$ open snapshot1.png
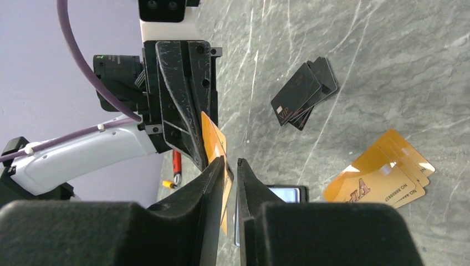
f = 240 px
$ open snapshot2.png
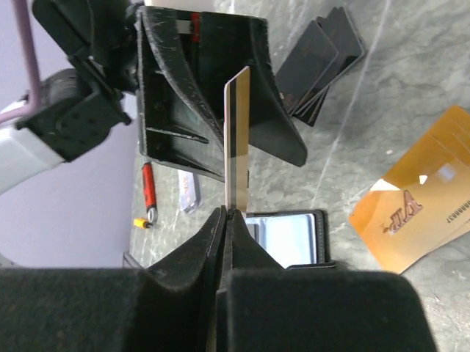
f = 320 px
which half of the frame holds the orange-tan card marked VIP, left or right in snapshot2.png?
Right
